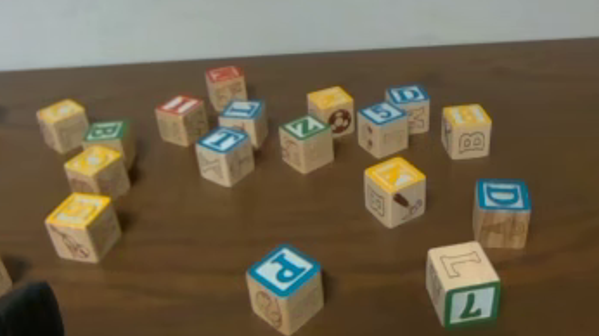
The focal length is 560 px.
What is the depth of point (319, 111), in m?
0.455
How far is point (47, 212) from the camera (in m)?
0.399
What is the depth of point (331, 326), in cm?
30.3
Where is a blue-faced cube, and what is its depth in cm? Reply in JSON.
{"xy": [224, 148], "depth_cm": 40.4}
